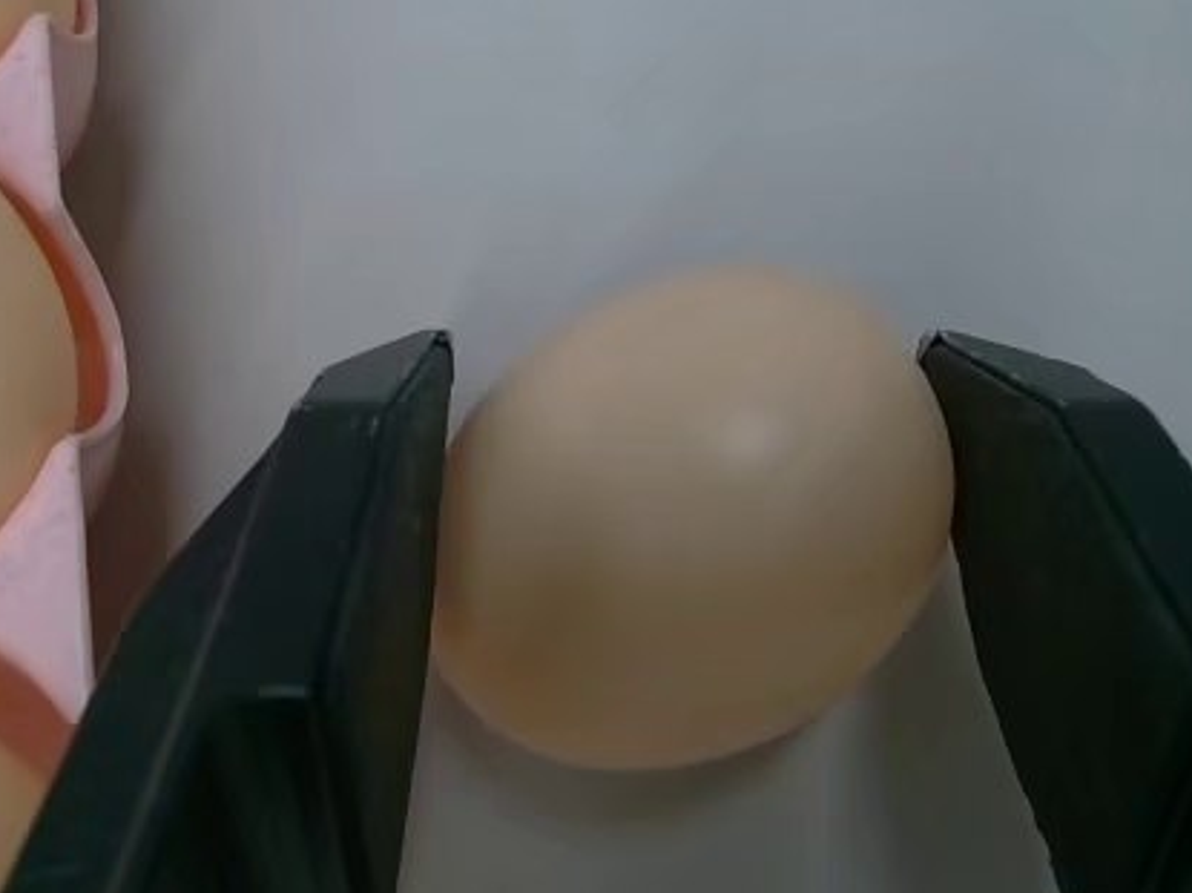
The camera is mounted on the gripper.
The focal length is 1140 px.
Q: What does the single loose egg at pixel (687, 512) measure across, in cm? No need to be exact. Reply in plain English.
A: The width of the single loose egg at pixel (687, 512) is 4 cm.
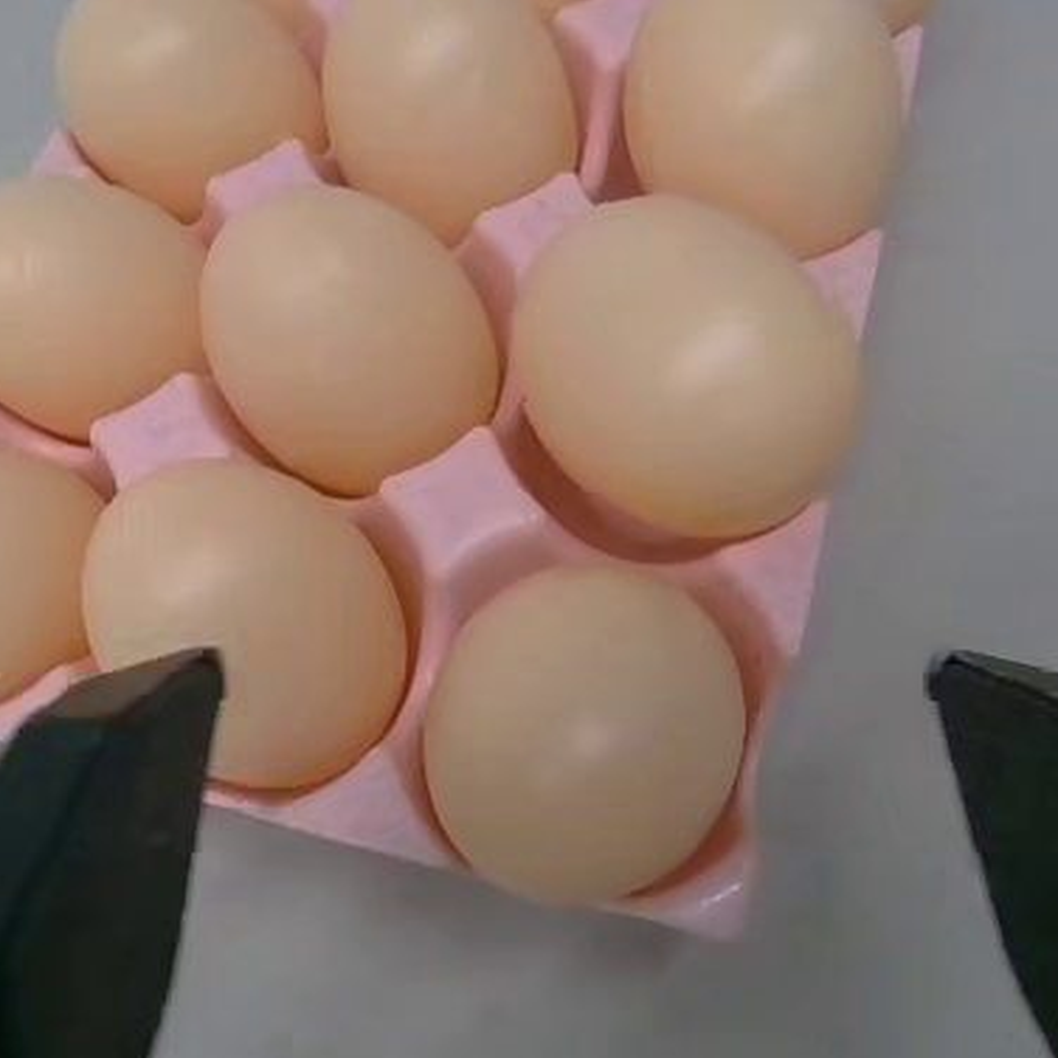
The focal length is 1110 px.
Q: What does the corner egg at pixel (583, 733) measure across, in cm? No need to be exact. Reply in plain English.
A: The width of the corner egg at pixel (583, 733) is 4 cm.
